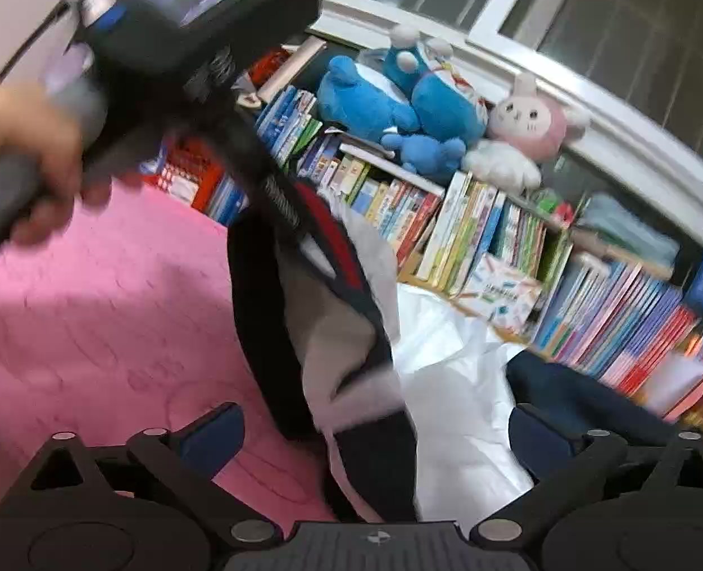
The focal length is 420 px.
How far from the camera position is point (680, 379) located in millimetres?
531

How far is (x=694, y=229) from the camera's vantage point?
27.67 inches

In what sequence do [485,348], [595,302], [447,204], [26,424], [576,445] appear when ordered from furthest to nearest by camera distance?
[447,204], [595,302], [485,348], [26,424], [576,445]

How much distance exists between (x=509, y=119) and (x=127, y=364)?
73.9cm

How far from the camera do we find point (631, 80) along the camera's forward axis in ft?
2.501

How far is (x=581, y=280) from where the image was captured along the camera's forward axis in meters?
0.631

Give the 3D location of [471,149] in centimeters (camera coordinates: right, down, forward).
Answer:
(21.6, -25.2, 72.0)

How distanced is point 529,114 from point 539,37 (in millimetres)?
253

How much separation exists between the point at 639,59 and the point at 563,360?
31.03 inches

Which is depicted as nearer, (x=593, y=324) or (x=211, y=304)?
(x=211, y=304)

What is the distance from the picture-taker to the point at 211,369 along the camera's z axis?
0.912 ft

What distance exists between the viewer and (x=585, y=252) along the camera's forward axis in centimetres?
65.5

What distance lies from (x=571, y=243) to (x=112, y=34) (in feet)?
2.392

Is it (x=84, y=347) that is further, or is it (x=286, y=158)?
(x=286, y=158)

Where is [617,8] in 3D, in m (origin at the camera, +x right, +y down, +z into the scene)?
(0.664, -0.735, 0.747)

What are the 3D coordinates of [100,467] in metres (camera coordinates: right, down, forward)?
(-0.055, 0.038, 0.073)

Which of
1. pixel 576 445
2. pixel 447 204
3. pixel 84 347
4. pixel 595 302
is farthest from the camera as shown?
pixel 447 204

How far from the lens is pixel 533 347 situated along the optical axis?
66.0 cm

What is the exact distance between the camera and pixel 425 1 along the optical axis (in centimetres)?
91.0

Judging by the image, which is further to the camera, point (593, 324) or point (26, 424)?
point (593, 324)

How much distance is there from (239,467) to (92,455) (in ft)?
0.455

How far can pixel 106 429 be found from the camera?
17.0 cm

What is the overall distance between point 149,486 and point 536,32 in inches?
39.89
